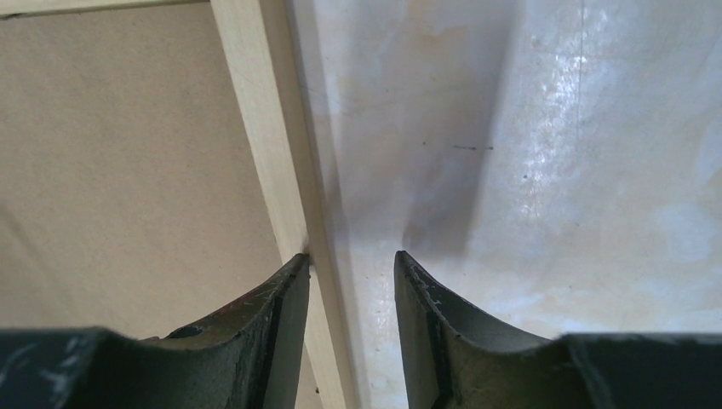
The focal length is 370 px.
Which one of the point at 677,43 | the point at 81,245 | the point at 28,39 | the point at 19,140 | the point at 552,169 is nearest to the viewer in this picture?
the point at 677,43

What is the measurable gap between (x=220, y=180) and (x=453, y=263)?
10.2 centimetres

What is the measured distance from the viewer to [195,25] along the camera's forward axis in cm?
11.8

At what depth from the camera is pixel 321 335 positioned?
178 mm

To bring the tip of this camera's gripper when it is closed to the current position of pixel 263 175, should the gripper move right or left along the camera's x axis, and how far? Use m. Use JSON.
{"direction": "left", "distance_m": 0.032}

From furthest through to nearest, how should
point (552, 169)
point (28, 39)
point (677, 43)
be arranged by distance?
point (28, 39) → point (552, 169) → point (677, 43)

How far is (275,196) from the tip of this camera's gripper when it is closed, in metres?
0.04

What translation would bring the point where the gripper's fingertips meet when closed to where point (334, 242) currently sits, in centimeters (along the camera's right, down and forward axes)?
(-0.8, -0.5, 1.1)

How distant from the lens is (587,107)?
10.5cm

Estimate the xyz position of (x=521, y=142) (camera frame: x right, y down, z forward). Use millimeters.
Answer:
(50, -20, 115)

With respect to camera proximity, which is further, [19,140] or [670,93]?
[19,140]

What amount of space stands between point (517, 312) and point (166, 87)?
0.542ft

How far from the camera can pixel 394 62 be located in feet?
0.37

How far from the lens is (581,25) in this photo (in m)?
0.09

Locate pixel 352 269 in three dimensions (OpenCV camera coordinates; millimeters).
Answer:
(-4, 28, 166)

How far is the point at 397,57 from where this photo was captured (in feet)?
0.36

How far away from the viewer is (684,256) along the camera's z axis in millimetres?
122

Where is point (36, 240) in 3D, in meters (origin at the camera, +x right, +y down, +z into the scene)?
(-0.196, 0.020, 0.219)

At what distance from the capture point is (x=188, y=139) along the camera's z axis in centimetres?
14.5

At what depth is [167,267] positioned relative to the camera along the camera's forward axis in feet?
0.65

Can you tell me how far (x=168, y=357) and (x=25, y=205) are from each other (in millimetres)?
230

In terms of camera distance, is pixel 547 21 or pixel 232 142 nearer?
pixel 547 21

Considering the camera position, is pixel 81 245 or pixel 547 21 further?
pixel 81 245

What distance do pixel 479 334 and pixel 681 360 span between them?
0.04 m

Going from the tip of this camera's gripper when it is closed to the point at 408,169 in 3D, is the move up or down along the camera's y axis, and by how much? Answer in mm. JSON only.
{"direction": "up", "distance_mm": 34}

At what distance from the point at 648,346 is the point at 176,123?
153 mm

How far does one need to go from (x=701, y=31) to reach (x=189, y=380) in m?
0.13
